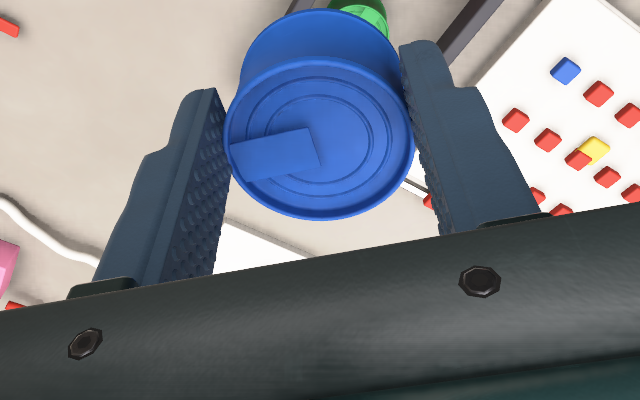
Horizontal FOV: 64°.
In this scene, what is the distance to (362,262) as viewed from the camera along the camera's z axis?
66mm

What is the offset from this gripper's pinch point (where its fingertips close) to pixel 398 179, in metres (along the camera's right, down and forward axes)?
(0.025, 0.024, -0.001)

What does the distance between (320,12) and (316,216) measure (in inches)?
2.39

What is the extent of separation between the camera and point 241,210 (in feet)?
1.926

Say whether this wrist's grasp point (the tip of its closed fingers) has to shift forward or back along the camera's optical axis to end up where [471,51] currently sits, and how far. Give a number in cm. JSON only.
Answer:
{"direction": "forward", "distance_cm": 30.4}

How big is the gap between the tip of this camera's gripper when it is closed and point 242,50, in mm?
334

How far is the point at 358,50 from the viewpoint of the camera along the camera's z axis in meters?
0.136

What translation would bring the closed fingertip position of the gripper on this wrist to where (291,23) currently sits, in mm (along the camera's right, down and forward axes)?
(-6, -21, -1)

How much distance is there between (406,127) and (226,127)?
49 millimetres

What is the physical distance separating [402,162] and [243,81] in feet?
0.165

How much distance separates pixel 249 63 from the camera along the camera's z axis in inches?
5.83

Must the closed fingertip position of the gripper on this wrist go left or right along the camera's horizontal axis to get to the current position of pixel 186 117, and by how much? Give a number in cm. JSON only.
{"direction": "left", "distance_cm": 3.3}

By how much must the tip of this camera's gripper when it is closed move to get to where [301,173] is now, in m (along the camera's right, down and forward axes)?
(-0.003, 0.022, 0.003)

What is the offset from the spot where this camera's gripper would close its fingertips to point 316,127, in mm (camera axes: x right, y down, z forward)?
(1, 10, -8)

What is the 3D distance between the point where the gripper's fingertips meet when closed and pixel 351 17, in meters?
0.026

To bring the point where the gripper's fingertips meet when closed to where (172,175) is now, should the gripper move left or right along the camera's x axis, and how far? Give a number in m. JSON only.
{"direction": "left", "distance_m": 0.031}

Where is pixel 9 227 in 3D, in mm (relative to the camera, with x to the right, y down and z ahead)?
(-374, 33, 617)

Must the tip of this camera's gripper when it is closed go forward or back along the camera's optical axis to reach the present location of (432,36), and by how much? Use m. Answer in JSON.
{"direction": "forward", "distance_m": 0.296}

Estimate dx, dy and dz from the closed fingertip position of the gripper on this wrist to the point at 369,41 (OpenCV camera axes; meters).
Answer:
(0.016, -0.015, -0.005)

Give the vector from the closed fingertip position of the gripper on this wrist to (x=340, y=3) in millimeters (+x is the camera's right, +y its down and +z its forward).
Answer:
(18, -126, 258)
